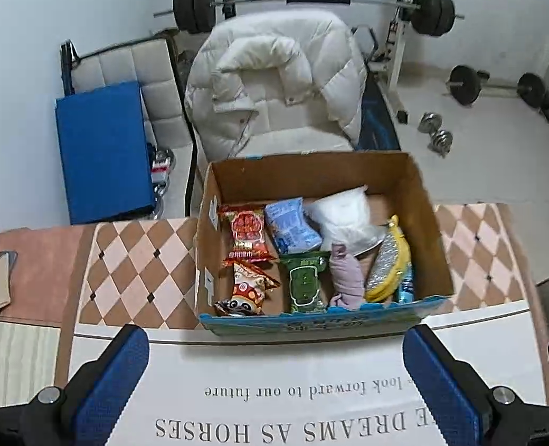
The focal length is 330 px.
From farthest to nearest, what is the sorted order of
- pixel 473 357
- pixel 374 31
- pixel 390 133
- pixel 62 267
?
pixel 374 31
pixel 390 133
pixel 62 267
pixel 473 357

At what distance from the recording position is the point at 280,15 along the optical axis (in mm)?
878

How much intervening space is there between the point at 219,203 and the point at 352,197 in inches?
8.99

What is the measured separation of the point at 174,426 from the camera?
0.40m

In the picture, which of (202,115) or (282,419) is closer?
(282,419)

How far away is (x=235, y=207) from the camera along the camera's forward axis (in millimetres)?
583

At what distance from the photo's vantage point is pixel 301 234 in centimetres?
51.0

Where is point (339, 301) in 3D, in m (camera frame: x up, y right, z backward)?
(-0.115, 0.095, -0.459)

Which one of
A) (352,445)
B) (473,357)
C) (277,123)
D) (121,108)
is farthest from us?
(277,123)

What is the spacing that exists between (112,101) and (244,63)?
439mm

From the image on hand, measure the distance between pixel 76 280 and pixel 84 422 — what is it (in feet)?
1.88

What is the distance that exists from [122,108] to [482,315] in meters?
1.10

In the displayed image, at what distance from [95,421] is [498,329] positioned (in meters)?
0.60

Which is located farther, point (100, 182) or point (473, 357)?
point (100, 182)

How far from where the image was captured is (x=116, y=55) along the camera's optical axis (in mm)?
877

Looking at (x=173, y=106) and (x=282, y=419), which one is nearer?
(x=282, y=419)

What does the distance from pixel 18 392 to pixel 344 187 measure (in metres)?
0.74

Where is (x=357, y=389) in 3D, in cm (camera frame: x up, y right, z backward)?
(-24.4, 12.2, -42.1)

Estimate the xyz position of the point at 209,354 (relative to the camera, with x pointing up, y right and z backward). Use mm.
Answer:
(-200, -99, -459)

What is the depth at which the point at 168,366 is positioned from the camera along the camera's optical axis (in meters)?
0.45

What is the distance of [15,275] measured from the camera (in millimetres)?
537

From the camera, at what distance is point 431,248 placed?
17.48 inches

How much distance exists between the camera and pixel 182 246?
1.850ft
